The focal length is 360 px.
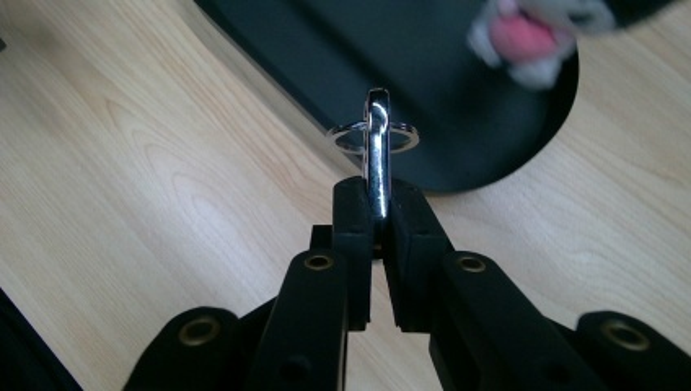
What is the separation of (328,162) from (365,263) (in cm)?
16.2

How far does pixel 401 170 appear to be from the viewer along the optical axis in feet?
0.76

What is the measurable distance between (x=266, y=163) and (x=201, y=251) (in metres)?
0.07

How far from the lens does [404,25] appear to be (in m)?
0.24

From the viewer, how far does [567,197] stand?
223 mm

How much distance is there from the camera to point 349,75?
239 millimetres

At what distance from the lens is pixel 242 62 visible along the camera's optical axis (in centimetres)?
24.8

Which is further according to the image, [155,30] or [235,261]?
[155,30]

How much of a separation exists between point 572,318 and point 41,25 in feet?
1.38

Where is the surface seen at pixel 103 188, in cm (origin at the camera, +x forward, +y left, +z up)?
(24.4, 16.7, 0.5)

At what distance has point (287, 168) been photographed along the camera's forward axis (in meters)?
0.24

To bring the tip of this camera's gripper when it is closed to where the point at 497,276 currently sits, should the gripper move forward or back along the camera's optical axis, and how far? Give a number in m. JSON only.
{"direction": "back", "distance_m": 0.044}

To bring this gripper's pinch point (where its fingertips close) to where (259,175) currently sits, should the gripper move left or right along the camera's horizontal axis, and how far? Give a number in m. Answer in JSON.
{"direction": "left", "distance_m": 0.066}

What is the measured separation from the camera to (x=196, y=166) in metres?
0.24

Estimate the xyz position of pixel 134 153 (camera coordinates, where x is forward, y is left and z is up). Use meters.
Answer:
(0.245, 0.147, 0.029)

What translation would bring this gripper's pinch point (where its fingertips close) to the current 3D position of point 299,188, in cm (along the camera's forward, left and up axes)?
(12.2, 3.9, 1.1)

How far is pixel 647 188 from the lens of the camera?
0.22 meters

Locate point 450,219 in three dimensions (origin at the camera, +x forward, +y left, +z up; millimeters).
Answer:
(226, -67, -15)

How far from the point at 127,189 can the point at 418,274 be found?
235mm

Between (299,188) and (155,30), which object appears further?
(155,30)

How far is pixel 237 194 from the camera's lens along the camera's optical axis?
23.7 centimetres

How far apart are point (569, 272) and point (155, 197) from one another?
273 mm

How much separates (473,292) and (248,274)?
190 mm

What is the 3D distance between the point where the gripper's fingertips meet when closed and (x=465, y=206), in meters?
0.13
